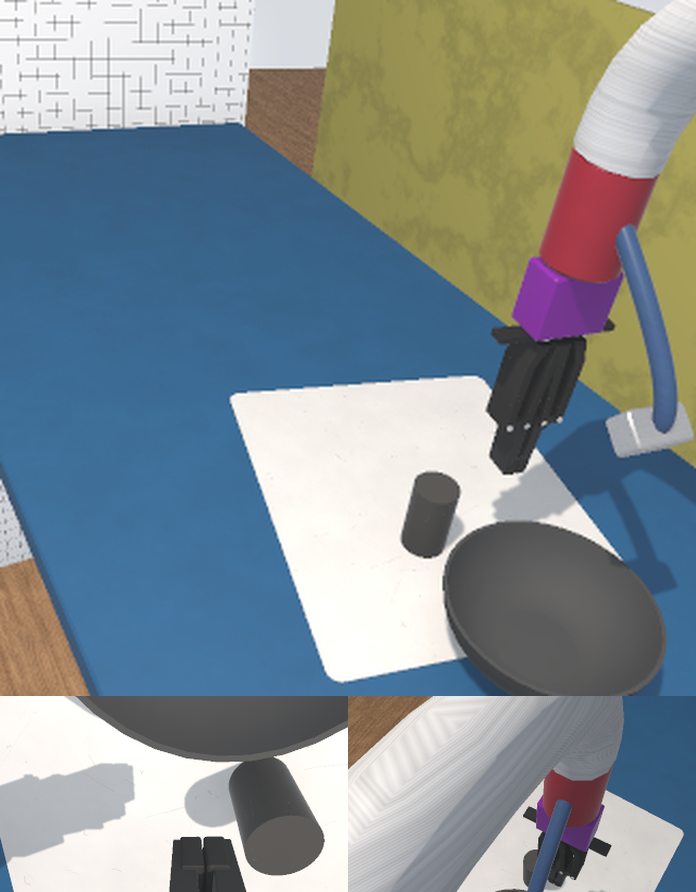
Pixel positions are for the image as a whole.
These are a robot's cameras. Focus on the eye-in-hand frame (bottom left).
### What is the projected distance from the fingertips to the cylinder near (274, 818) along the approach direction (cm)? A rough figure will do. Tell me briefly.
I'd say 3 cm.

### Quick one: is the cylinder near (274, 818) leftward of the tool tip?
no

